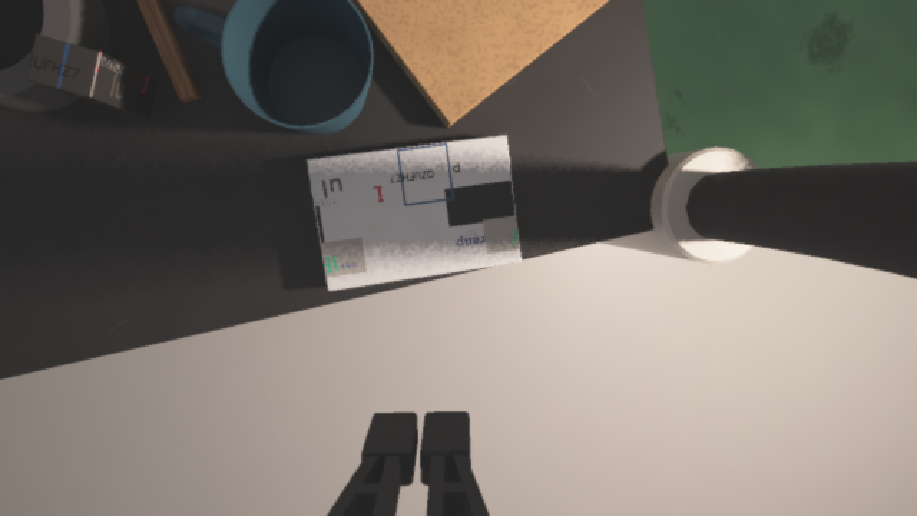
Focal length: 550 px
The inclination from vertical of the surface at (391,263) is 90°.
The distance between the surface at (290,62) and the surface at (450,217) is 16 cm.
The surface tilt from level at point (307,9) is 85°.
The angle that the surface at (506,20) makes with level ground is 0°.
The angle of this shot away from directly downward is 9°.
